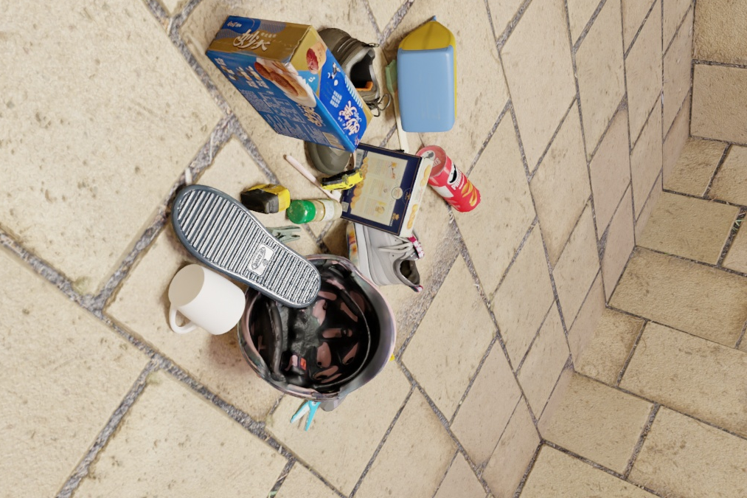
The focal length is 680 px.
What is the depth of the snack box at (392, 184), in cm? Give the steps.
Edges: (396, 149), (372, 227)
True span parallel to the image plane ≈ 14.6 cm
Apparent span = √((396 - 372)² + (227 - 149)²) = 82 px
Depth = focal length × true span / apparent span = 680 × 14.6 / 82 = 121.1 cm
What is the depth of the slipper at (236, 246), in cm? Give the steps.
Edges: (175, 194), (308, 306)
True span parallel to the image plane ≈ 25.7 cm
Apparent span = √((308 - 175)² + (306 - 194)²) = 174 px
Depth = focal length × true span / apparent span = 680 × 25.7 / 174 = 100.4 cm
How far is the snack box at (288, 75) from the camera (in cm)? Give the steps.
Edges: (230, 15), (352, 151)
True span parallel to the image plane ≈ 25.6 cm
Apparent span = √((352 - 230)² + (151 - 15)²) = 183 px
Depth = focal length × true span / apparent span = 680 × 25.6 / 183 = 95.1 cm
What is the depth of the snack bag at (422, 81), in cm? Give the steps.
Edges: (431, 18), (430, 132)
True span parallel to the image plane ≈ 21.4 cm
Apparent span = √((431 - 430)² + (132 - 18)²) = 114 px
Depth = focal length × true span / apparent span = 680 × 21.4 / 114 = 127.6 cm
